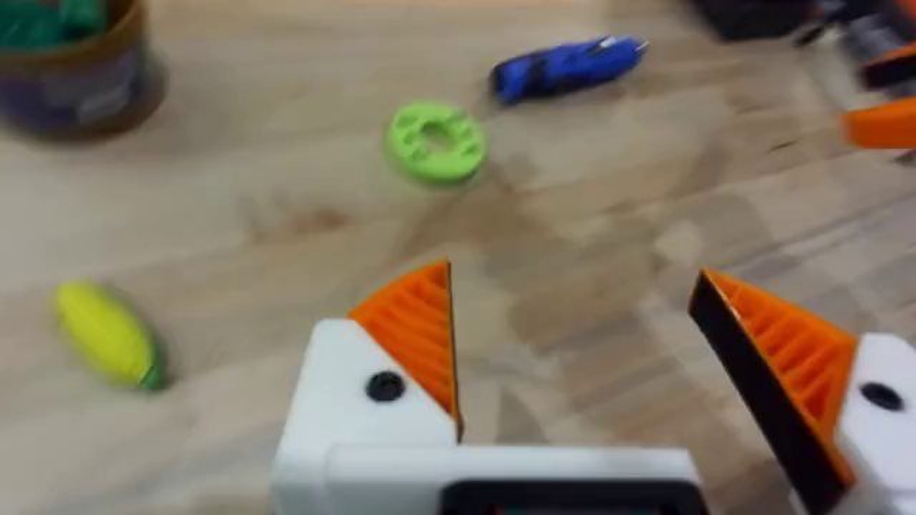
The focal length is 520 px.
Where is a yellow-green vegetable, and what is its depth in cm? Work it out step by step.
Location: (109, 334)
Endpoints: (65, 283), (155, 389)
Span in pixels = sqrt((155 - 65)^2 + (389 - 283)^2) = 139 px
Real span: about 9.0 cm
Depth = focal length * real span / span in pixels = 520 * 9.0 / 139 = 33.7 cm
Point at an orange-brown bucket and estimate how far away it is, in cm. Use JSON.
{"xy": [83, 87], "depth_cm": 34.6}
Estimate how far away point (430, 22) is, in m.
0.580
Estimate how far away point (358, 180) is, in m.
0.453
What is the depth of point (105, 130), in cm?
39.2
